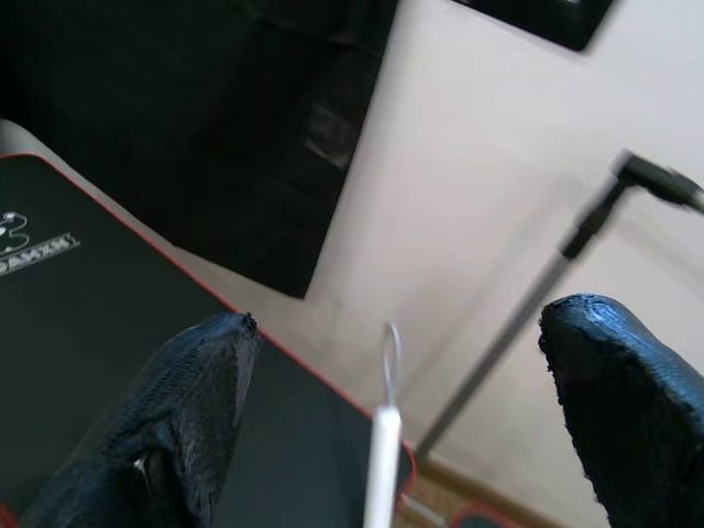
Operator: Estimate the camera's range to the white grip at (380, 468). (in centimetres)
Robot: Close to 40.0 centimetres.
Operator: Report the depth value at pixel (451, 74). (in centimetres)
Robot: Somewhere near 54.1 centimetres.
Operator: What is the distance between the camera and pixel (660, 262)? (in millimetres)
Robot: Pixel (660, 262) sits about 577 millimetres away.
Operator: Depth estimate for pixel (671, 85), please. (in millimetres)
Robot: Approximately 472 millimetres.
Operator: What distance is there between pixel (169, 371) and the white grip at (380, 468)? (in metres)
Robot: approx 0.373 metres
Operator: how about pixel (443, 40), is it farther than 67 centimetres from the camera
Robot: No
